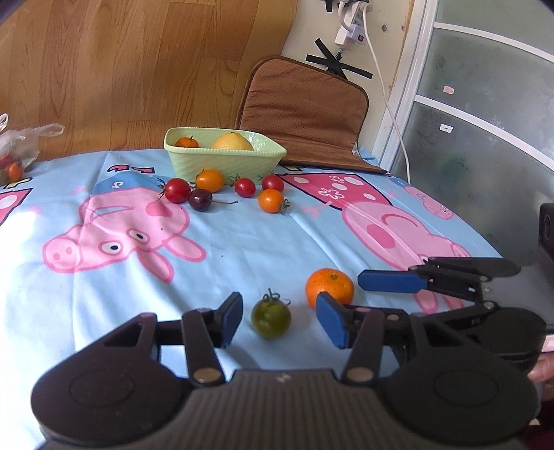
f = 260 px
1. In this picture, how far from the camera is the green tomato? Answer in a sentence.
That's 5.9 inches.
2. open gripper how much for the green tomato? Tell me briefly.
Probably around 1.0 inches.
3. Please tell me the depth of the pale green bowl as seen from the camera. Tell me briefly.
Depth: 12.2 inches.
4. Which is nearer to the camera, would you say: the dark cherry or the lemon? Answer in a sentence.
The dark cherry is closer.
